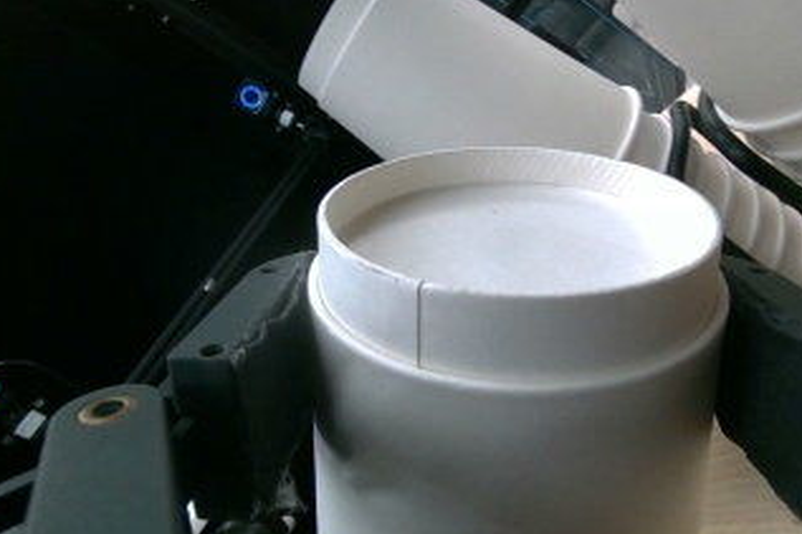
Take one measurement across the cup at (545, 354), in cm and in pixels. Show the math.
Real size ≈ 5.7 cm
Edge pixels: (314, 354), (719, 354)
Size in the image = 719 − 314 = 405 px
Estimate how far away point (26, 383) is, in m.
0.974
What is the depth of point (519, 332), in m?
0.064
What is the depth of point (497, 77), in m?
0.191
